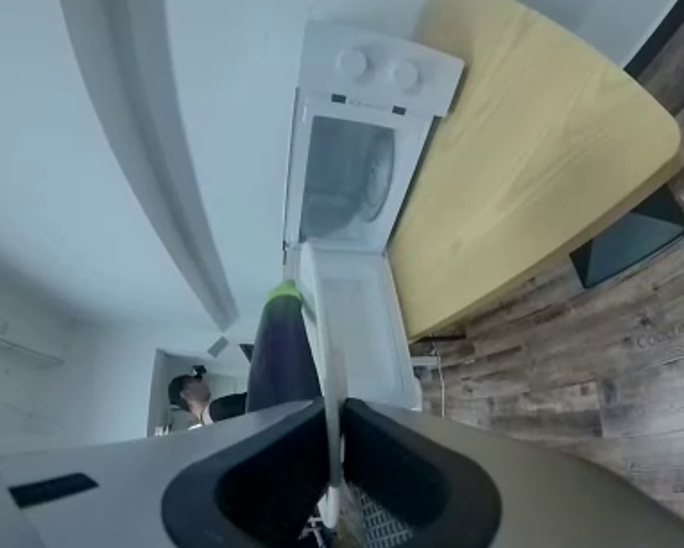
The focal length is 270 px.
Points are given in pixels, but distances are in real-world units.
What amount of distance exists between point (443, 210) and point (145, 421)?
2.927 meters

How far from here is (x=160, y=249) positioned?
1.049 metres

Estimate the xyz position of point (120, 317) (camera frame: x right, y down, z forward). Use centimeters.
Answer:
(-195.4, 40.6, 198.7)

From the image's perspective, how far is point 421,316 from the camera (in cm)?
50.8

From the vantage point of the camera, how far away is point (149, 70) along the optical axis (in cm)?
52.5

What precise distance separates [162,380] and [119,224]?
7.405 ft

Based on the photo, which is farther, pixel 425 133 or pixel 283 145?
pixel 283 145

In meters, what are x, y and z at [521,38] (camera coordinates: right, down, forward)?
(0.232, -0.298, 0.238)

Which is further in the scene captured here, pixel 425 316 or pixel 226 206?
pixel 226 206

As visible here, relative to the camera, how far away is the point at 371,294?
0.580m

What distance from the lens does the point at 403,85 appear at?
34.4 cm

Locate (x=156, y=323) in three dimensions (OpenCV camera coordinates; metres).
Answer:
(-1.659, 0.455, 2.130)

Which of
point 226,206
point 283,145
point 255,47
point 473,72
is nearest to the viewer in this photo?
point 473,72

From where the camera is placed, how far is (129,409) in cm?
200.0

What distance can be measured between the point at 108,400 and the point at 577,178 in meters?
3.289

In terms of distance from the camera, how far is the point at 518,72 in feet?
0.842

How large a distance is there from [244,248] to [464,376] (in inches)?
54.75

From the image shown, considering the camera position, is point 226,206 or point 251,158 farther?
point 226,206

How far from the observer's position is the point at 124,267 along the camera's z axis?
3.854 ft

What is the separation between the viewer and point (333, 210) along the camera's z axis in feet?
2.437

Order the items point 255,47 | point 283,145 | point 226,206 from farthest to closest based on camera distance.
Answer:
point 226,206, point 283,145, point 255,47

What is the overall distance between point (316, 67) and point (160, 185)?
0.889 metres

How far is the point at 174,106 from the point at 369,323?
0.816 meters
